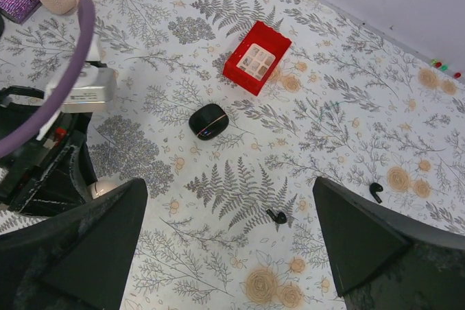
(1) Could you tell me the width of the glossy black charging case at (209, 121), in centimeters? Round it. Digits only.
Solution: 5
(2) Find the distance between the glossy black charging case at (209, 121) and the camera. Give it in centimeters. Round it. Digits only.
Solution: 41
